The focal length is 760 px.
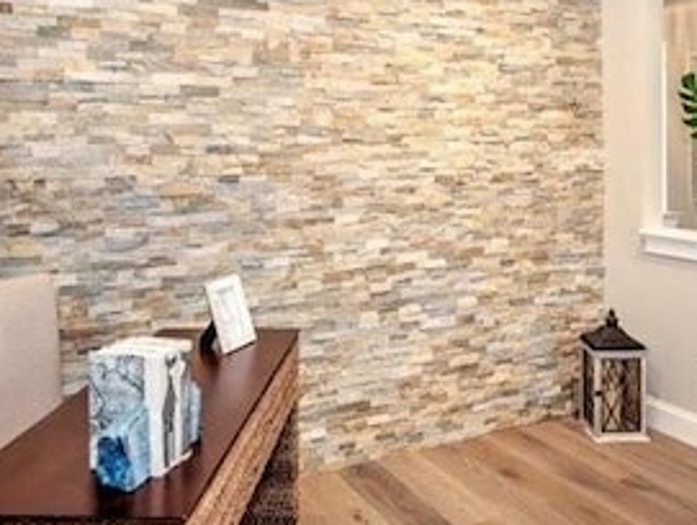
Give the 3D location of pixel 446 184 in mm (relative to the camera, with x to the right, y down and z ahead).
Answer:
(428, -353, 3264)

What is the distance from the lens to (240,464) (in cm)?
171

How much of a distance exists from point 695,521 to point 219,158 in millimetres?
2105

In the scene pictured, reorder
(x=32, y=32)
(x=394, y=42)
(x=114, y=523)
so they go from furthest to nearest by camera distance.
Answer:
(x=394, y=42), (x=32, y=32), (x=114, y=523)

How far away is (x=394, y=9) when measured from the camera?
3.05 meters

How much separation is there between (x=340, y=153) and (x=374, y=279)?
0.54 m

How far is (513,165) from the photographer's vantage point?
3.38 metres

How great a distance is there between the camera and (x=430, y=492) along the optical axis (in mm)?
3005

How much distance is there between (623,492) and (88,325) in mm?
2034

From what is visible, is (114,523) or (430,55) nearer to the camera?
(114,523)

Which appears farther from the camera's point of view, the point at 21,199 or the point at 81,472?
the point at 21,199

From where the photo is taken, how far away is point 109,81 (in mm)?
2685

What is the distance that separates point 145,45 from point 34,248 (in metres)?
0.80

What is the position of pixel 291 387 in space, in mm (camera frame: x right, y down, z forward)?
(-162, 352, 2360)

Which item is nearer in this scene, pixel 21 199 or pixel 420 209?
pixel 21 199

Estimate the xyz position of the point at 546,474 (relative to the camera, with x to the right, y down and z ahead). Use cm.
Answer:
(78, 80, 310)

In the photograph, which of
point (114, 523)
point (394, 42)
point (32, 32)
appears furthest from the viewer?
point (394, 42)

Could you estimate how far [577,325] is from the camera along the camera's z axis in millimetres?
3649

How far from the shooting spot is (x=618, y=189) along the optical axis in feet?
11.6

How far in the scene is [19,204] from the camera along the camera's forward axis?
2.64 metres

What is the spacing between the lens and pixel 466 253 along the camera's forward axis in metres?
3.35

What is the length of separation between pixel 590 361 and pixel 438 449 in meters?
0.76

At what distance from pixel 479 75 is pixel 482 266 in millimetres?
843
